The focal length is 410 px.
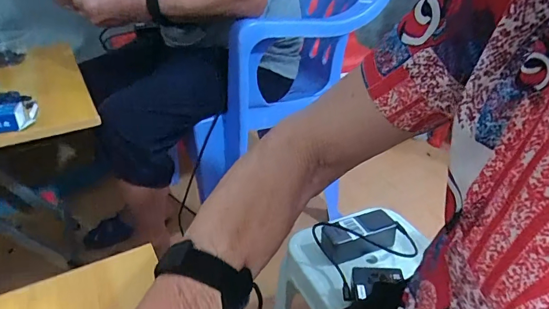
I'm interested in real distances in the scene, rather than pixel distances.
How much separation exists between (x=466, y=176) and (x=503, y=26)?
0.297 ft

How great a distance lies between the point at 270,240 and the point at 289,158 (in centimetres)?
6.6

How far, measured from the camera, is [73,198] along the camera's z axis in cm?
114.0

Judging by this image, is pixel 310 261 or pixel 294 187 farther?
pixel 310 261

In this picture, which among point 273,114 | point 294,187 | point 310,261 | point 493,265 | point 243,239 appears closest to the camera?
point 493,265

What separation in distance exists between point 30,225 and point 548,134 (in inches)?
47.87

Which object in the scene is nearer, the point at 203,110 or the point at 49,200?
the point at 203,110

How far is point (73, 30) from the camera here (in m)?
1.084

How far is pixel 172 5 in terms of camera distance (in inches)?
26.35

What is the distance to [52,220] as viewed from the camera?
112.7 centimetres

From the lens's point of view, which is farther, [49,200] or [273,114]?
[49,200]

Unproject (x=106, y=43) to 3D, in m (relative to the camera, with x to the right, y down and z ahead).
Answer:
(-0.435, -0.286, 1.060)

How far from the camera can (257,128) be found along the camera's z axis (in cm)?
88.3

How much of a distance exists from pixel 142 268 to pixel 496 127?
12.88 inches

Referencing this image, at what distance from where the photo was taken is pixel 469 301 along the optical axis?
244mm

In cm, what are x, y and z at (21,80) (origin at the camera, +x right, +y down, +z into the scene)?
(-50.3, -14.8, 81.4)

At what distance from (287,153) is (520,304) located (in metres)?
0.182

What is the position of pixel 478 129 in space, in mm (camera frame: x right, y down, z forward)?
(119, -15, 238)

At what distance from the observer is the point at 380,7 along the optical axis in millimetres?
818

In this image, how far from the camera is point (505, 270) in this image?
212 millimetres

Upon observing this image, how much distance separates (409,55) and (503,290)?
15.0 cm

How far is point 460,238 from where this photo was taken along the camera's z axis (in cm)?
25.9

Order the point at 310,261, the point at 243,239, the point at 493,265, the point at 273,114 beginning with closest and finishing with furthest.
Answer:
the point at 493,265
the point at 243,239
the point at 310,261
the point at 273,114
